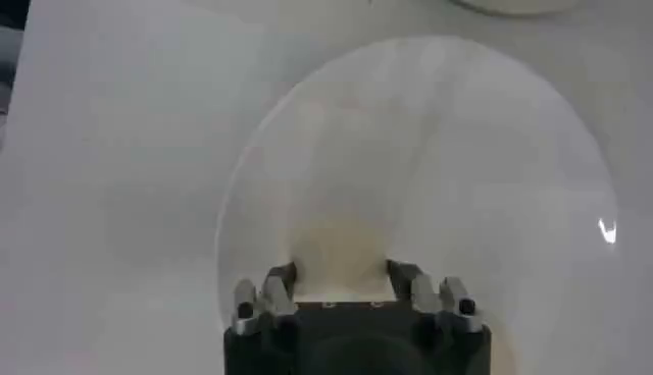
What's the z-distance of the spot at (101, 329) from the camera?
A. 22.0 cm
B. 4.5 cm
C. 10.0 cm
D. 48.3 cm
A. 22.0 cm
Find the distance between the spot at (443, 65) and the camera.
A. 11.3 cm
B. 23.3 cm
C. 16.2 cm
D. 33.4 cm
B. 23.3 cm
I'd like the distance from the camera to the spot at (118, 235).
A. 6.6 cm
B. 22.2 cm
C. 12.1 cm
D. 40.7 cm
B. 22.2 cm
